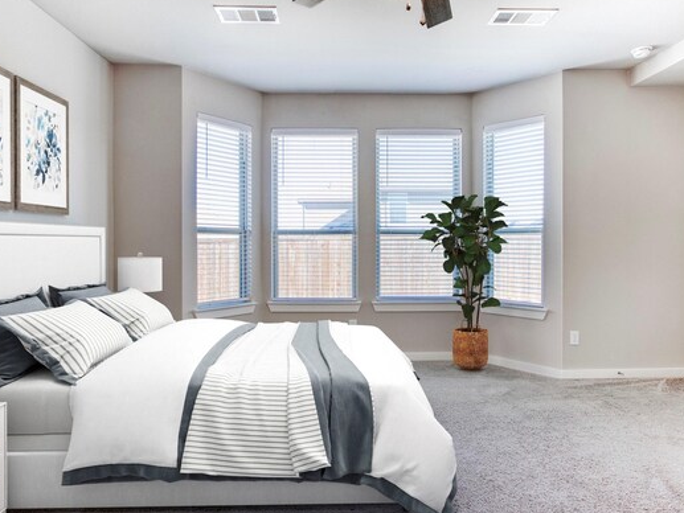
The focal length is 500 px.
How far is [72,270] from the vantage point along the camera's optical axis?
3.34 meters

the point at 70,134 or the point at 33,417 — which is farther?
the point at 70,134

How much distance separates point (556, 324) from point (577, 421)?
124 cm

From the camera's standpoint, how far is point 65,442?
218 cm

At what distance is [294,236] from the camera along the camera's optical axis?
5.08m

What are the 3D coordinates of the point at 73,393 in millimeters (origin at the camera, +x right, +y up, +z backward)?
(-1140, -582, -2160)

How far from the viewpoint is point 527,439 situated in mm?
3009

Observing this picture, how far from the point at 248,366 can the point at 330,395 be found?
1.41ft

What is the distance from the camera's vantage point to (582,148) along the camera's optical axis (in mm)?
4316

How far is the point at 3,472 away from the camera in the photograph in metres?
2.08

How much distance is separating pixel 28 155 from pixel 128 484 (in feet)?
7.02

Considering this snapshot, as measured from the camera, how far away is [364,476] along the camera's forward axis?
6.73 ft

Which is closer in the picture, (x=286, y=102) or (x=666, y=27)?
(x=666, y=27)

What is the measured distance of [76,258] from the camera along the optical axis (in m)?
3.40

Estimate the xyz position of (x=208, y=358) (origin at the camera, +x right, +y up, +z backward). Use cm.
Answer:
(-63, -48, -237)

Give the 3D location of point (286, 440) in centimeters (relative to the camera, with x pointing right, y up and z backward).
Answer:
(-22, -75, -202)

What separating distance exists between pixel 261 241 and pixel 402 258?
146 cm

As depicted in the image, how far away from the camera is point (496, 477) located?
8.27 feet

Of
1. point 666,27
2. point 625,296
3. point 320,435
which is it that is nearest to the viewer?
point 320,435

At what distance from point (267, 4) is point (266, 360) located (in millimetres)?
2237

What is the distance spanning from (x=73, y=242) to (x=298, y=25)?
2124mm

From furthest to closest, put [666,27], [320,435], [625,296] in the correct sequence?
[625,296]
[666,27]
[320,435]

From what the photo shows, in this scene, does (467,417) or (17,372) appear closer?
(17,372)
